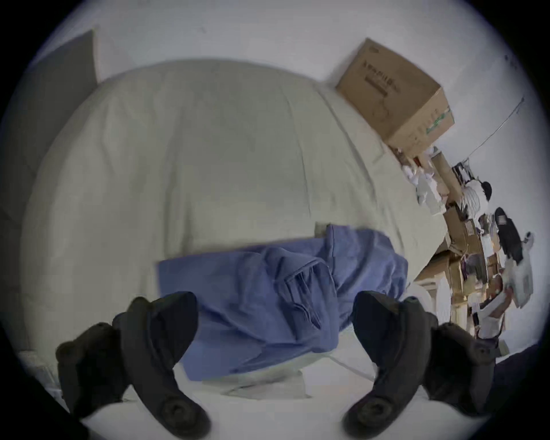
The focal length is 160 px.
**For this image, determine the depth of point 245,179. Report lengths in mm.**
274 mm

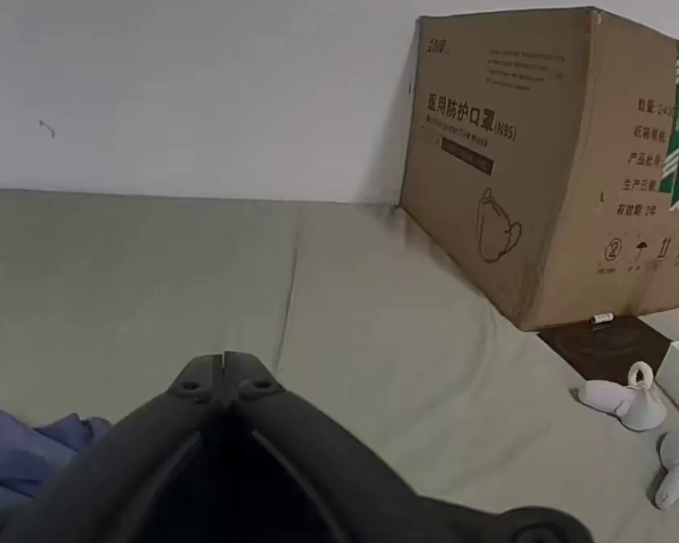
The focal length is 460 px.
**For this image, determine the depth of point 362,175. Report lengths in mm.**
1191 mm

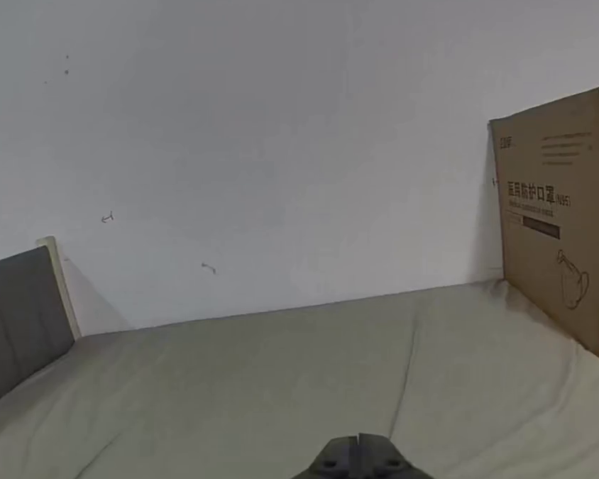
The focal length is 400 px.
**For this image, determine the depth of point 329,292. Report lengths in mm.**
1252 mm

